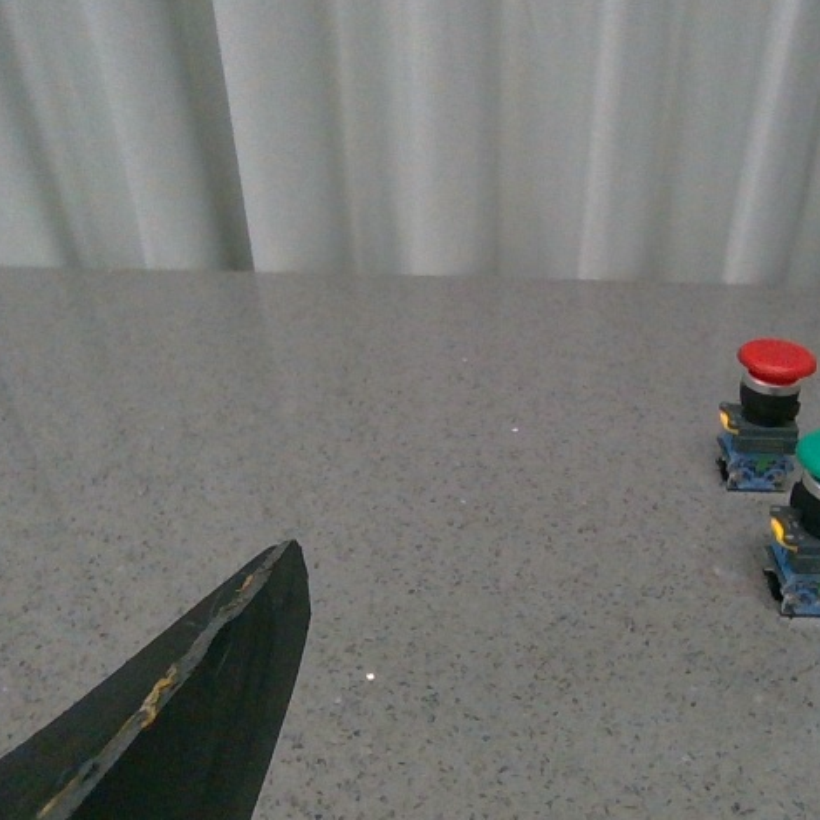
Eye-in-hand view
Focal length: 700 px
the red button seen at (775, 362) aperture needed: 35 millimetres
